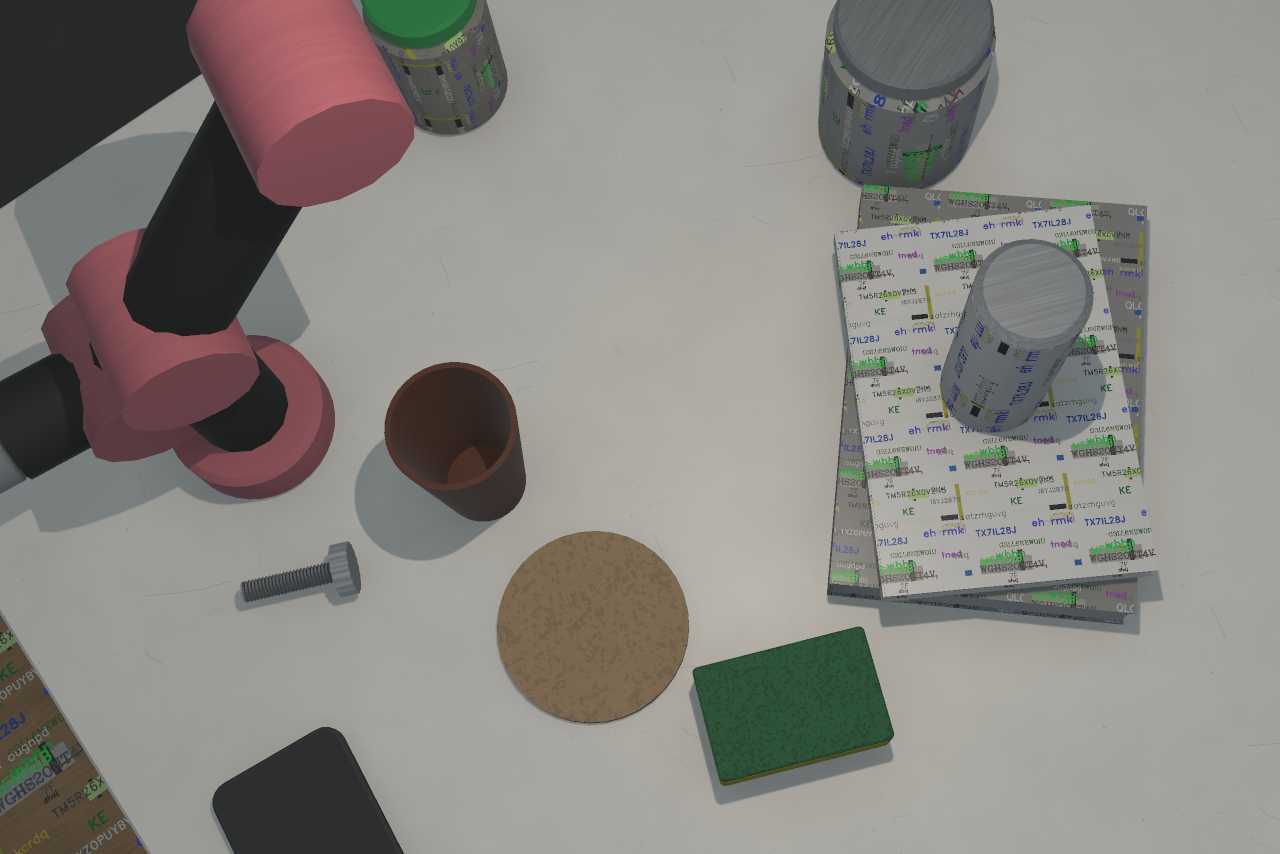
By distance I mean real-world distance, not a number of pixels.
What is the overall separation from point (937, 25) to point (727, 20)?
0.18 metres

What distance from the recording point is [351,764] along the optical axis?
2.726ft

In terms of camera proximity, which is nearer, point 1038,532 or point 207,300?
point 207,300

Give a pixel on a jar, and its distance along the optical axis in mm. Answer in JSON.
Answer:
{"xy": [903, 87], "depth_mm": 801}

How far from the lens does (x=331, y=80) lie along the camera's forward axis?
0.59 m

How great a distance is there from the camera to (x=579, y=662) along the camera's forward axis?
2.765 ft

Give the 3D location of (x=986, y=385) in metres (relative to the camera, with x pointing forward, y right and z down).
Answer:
(0.757, 0.166, -0.020)

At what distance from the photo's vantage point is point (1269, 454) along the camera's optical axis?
85.5cm

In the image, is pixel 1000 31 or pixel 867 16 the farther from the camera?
pixel 1000 31

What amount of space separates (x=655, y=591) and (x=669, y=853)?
0.14 metres

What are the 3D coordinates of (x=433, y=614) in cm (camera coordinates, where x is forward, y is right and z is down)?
(86.0, -11.2, 10.2)

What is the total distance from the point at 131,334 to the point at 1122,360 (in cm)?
50.3

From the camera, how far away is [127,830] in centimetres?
163.8

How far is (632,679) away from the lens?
0.84 metres

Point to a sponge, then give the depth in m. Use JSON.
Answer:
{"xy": [792, 706], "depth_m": 0.802}

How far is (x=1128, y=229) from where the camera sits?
34.06 inches

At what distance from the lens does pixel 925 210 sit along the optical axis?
87.6 cm

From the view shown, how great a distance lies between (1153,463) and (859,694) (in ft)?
0.69

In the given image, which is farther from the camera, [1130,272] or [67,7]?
[67,7]
